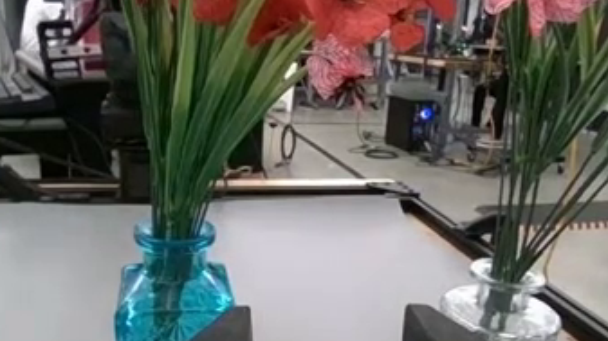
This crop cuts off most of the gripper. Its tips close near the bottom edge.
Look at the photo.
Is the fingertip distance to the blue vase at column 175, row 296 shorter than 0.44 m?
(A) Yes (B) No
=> A
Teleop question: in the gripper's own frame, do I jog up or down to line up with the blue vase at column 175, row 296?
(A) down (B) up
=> A
